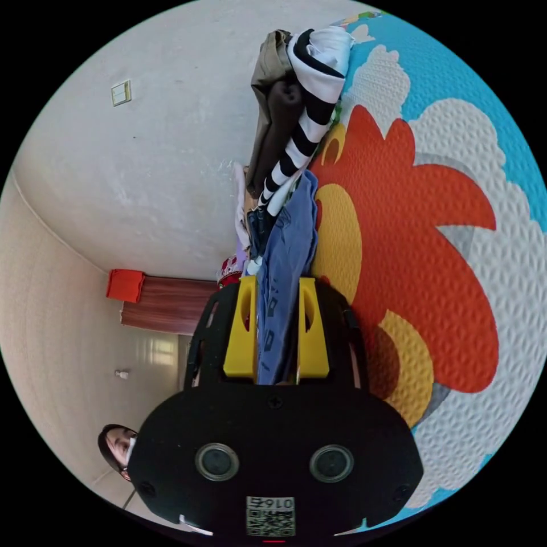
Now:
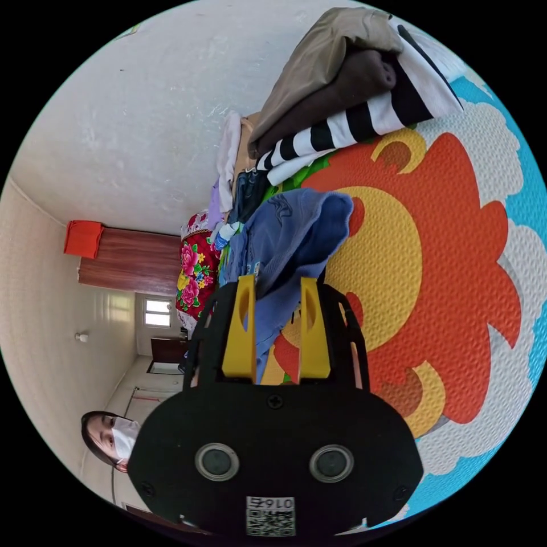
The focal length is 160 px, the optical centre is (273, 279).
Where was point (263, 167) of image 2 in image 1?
[261, 203]
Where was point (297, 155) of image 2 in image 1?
[278, 185]
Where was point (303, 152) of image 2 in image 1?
[280, 181]
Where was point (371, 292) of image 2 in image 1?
[333, 265]
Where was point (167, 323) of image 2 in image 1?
hidden
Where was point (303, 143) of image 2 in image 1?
[277, 174]
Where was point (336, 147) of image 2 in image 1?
[299, 167]
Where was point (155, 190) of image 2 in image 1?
[188, 240]
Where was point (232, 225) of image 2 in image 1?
[256, 261]
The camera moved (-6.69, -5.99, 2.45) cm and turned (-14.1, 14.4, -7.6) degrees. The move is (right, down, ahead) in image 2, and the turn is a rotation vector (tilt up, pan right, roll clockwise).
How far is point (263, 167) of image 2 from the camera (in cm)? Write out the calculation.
In image 1: (261, 203)
Lens distortion: too large to triangulate
Depth ≈ 29.1 cm
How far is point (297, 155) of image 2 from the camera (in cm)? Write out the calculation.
In image 1: (278, 185)
Lens distortion: too large to triangulate
Depth ≈ 21.5 cm
